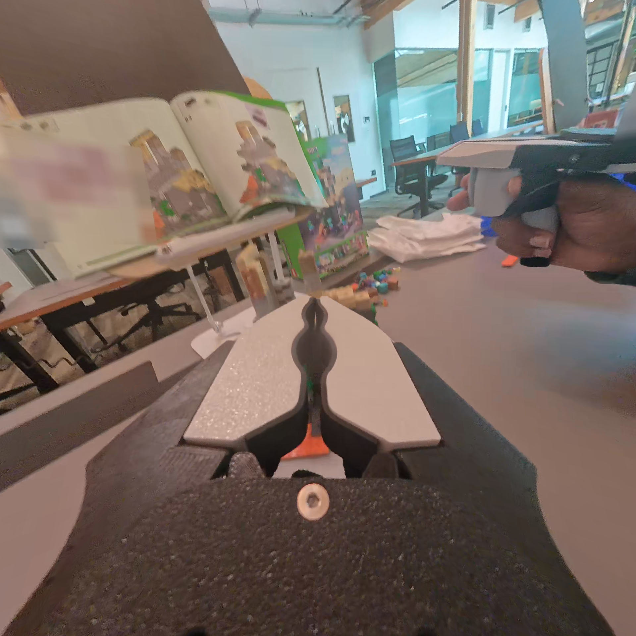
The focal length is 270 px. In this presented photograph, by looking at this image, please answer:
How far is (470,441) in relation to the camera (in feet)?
0.210

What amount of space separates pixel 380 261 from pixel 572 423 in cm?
46.5

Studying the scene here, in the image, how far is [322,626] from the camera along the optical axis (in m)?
0.036

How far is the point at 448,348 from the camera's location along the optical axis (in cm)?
31.6

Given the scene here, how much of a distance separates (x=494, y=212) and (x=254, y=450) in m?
0.268

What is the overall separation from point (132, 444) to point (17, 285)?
510.1cm

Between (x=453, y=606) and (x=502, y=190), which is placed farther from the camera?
(x=502, y=190)

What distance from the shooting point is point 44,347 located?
2640 millimetres

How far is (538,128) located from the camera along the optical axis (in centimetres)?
336.1

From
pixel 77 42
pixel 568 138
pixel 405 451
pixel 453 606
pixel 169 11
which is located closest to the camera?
pixel 453 606

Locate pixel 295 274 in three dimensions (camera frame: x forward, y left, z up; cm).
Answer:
(63.7, 5.3, 10.5)

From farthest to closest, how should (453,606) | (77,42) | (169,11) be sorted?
(169,11) > (77,42) > (453,606)

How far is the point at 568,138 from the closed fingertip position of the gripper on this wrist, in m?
0.254

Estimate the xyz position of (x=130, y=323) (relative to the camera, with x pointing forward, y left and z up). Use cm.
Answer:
(270.4, 190.2, -5.9)

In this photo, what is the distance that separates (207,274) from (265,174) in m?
2.319

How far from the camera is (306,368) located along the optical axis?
0.917 ft

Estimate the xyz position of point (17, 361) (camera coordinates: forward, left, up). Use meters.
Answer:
(1.421, 1.601, -0.234)

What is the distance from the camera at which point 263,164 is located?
38.0cm

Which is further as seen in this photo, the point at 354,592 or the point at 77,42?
the point at 77,42

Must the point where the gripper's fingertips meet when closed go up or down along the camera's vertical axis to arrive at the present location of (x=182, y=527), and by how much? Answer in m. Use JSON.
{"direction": "down", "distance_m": 0.045}

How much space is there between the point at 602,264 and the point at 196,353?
51.3 centimetres

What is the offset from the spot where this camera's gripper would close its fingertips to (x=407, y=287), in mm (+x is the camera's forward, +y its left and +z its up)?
(331, -161, 45)

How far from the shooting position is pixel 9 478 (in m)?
0.299

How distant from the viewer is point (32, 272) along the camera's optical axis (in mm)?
3238

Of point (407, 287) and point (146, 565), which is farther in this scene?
point (407, 287)

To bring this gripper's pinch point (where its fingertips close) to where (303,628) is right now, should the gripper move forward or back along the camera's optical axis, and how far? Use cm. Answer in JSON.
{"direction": "back", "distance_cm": 10.7}

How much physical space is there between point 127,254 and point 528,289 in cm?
53.2
